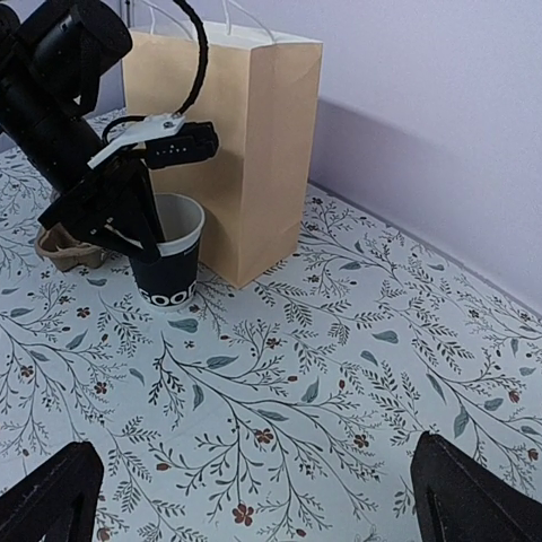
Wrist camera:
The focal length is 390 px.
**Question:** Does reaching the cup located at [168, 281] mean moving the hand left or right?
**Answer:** left

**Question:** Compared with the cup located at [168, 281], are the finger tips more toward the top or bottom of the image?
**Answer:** bottom

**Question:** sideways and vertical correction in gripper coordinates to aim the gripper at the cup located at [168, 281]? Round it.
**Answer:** 0.08 m to the left, then 0.09 m down

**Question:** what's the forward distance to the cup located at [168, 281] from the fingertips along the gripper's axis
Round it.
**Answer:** 0.28 m

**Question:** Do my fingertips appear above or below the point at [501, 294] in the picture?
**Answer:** below

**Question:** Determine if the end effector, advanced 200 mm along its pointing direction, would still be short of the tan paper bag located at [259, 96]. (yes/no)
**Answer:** yes

